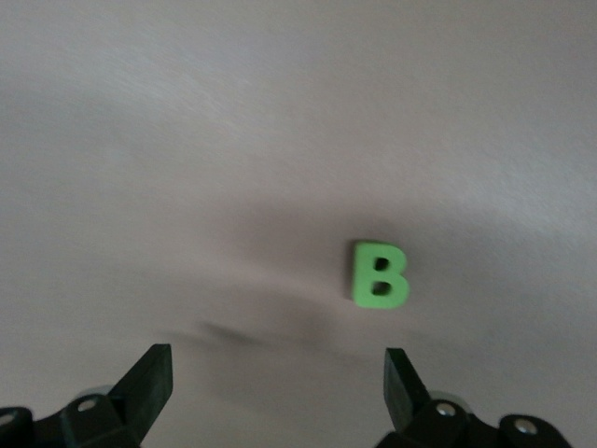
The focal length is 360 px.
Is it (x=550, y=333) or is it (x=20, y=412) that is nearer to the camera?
(x=20, y=412)

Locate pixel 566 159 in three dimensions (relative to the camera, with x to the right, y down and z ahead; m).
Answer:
(0.126, -0.033, 0.171)

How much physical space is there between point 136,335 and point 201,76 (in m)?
0.132

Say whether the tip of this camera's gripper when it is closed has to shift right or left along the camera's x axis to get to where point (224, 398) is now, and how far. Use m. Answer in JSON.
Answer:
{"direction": "left", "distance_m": 0.031}

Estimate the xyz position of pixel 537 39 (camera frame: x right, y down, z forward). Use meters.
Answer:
(0.107, -0.085, 0.162)

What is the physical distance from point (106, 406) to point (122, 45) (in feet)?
0.484

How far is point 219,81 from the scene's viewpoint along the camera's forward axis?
0.164 meters

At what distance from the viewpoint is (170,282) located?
18.0 centimetres

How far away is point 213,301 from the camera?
182 millimetres

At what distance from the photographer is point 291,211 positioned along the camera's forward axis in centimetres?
17.4

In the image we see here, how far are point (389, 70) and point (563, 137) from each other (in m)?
0.089

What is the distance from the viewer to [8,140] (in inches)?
6.60

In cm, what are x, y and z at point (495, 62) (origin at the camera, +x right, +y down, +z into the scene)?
(8.9, -7.6, 16.3)

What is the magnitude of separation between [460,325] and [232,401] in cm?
12.5

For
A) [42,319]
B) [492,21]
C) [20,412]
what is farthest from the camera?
[42,319]

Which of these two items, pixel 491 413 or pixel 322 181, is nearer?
pixel 322 181

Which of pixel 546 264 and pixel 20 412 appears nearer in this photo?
pixel 20 412

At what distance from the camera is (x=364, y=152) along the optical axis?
0.557 feet

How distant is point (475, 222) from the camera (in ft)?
0.576

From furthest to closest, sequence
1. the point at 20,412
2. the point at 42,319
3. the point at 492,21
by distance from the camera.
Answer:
the point at 42,319 > the point at 492,21 > the point at 20,412

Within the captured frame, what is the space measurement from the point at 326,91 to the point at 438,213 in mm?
79

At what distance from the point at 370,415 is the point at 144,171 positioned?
171mm

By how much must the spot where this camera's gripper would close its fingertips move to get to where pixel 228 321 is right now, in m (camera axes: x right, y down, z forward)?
(-0.027, -0.015, 0.019)

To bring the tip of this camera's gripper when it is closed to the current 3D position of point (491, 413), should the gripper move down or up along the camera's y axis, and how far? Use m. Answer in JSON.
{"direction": "down", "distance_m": 0.037}

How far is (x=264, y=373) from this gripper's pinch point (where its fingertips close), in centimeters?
2.9

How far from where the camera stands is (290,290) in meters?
0.181

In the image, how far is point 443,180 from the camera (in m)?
0.172
